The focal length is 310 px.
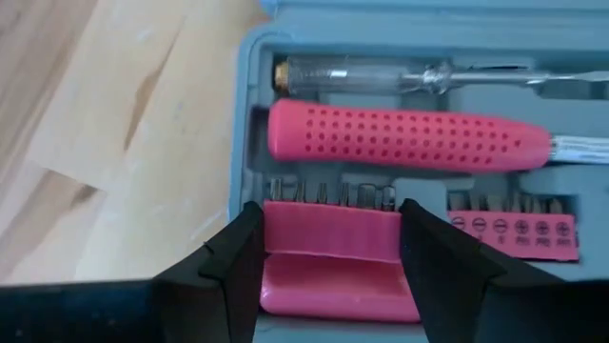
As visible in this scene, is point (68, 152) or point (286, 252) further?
point (68, 152)

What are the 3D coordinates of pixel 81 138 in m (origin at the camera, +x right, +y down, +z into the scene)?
(-0.109, -0.017, 0.150)

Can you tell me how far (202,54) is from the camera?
6.16 inches

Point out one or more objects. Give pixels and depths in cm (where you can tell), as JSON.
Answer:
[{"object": "red dimpled-handle screwdriver", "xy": [409, 135], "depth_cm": 12.0}, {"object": "clear-handled screwdriver", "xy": [381, 74]}]

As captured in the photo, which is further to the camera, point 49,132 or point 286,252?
point 49,132

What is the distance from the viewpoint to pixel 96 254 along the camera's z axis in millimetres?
144

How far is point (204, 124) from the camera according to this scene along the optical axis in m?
0.152

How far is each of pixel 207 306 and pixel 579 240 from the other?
5.53 inches

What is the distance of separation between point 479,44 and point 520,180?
5.9 cm

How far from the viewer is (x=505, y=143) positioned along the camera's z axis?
119mm

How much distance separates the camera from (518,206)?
124mm

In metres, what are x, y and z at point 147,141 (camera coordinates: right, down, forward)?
(-0.076, -0.015, 0.151)

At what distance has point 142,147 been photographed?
5.92 inches

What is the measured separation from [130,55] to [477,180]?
17.4 cm

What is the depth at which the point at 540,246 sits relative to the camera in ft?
0.388

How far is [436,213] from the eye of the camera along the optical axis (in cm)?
12.1

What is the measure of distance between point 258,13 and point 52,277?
0.532 ft
